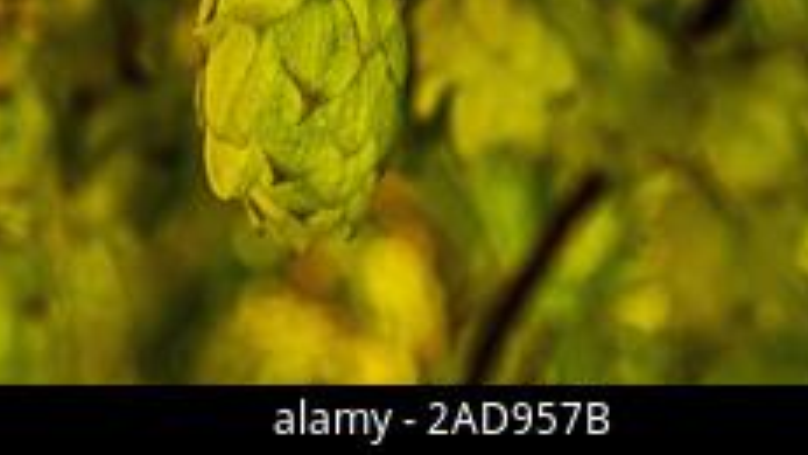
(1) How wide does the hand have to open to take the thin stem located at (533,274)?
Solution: 4 millimetres
